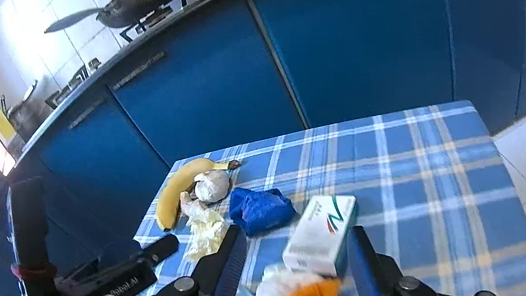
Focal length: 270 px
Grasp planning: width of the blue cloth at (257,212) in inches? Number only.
1.9
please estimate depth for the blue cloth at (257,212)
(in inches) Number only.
11.7
